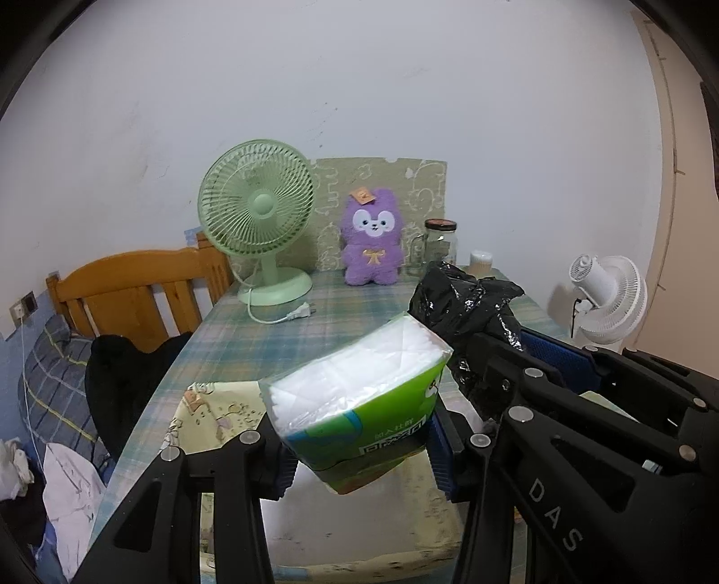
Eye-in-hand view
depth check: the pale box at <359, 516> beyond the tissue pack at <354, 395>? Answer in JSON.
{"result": true}
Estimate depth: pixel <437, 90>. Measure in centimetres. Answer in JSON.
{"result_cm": 48.7}
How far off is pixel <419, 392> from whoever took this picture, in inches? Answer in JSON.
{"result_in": 2.9}
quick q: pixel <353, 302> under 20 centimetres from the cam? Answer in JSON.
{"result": false}
